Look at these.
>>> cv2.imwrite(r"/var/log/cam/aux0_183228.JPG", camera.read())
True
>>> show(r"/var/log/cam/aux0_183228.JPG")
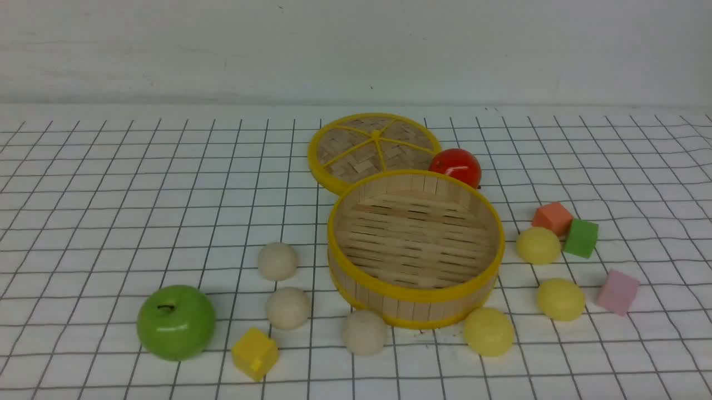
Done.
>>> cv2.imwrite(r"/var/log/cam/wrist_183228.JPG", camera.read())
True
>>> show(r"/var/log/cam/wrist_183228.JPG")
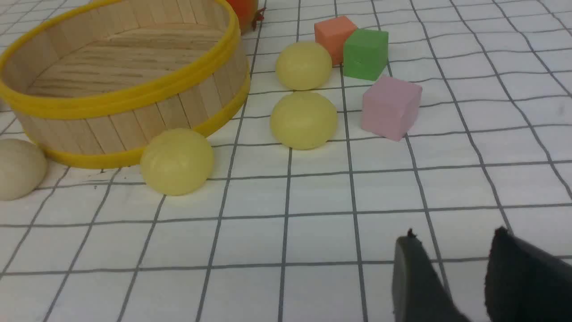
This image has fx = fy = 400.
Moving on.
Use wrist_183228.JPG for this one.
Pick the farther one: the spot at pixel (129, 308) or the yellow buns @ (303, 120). The yellow buns @ (303, 120)
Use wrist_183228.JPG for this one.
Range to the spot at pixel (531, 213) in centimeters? Roughly 26 centimeters
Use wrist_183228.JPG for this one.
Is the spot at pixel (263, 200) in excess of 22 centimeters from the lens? Yes
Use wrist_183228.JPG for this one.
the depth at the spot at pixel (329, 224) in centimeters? Roughly 28 centimeters
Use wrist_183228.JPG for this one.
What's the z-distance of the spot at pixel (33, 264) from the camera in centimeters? Roughly 29 centimeters
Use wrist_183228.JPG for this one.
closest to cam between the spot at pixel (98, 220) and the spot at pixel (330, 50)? The spot at pixel (98, 220)
